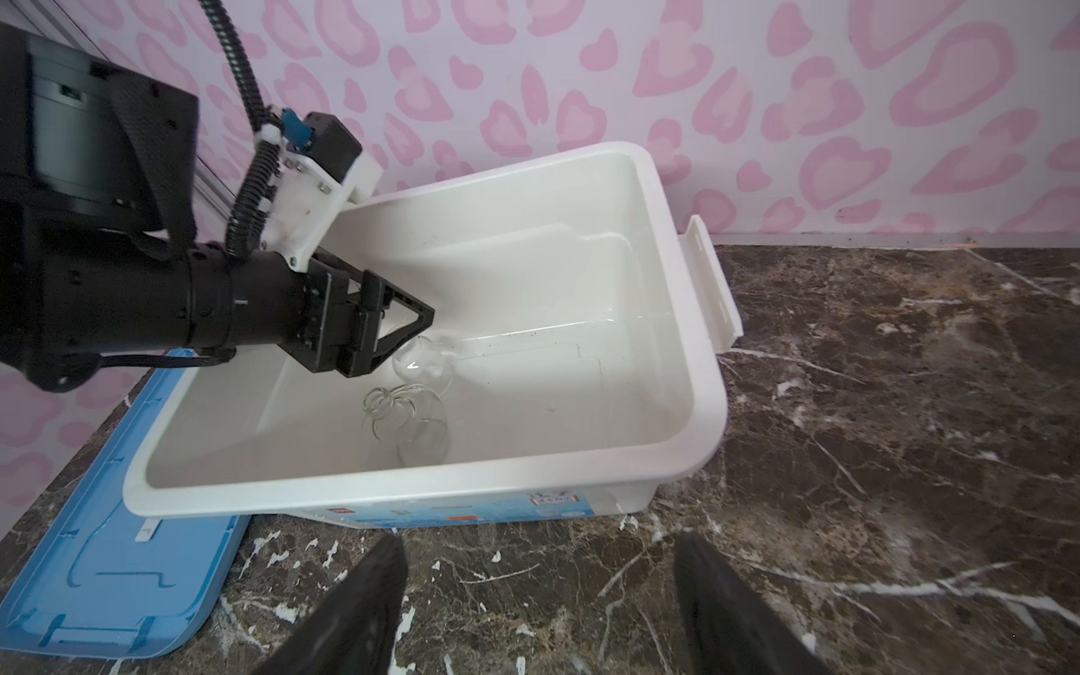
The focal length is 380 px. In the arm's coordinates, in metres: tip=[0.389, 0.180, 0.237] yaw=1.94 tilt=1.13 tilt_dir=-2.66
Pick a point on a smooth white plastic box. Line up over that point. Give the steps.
Smooth white plastic box: pixel (586, 317)
Spot straight below the gripper: (608, 614)
Error right in the image ≈ 0.010 m (measured parallel to the ground, though from here the point appears left of the landing spot)
Error up in the image ≈ 0.243 m
Image right, in the arm's axes = (cos(yaw), sin(yaw)) = (cos(1.94), sin(1.94)) = (-0.361, 0.933)
Image up, in the arm's axes = (-sin(yaw), cos(yaw)) = (-0.933, -0.361)
Move = error right × image right + error up × image up = 0.010 × (-0.361, 0.933) + 0.243 × (-0.933, -0.361) = (-0.230, -0.078) m
New position = tip + move = (0.389, 0.180) + (-0.230, -0.078) = (0.159, 0.102) m
Length of the move = √((-0.230)² + (-0.078)²) = 0.243 m
Already lined up (within 0.02 m)? 0.243 ≥ 0.02, so no
